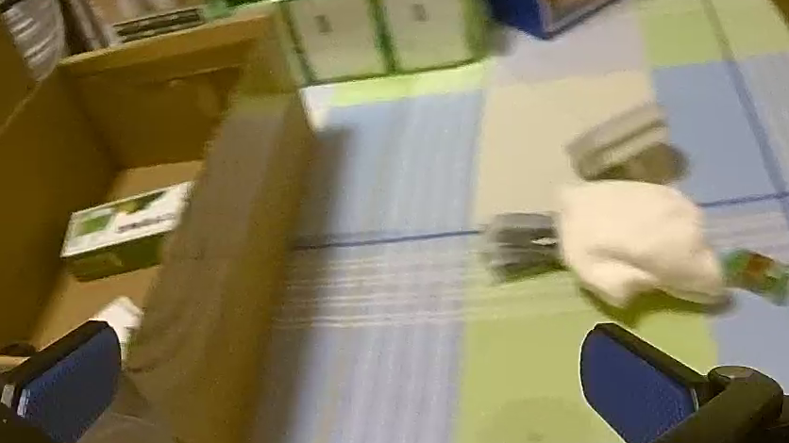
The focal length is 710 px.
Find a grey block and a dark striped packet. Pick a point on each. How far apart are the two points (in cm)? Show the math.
Grey block: pixel (621, 142), depth ≈ 44.1 cm
Dark striped packet: pixel (524, 246), depth ≈ 43.7 cm
Difference in the image plane ≈ 9.5 cm
Depth difference = 44.1 − 43.7 = 0.4 cm
Straight-line distance = √(difference in the image plane² + depth difference²) = √(9.5² + 0.4²) = 9.5 cm
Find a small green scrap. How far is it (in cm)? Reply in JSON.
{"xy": [759, 271], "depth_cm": 36.8}
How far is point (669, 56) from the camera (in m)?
0.58
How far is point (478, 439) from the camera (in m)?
0.36
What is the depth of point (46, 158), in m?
0.56
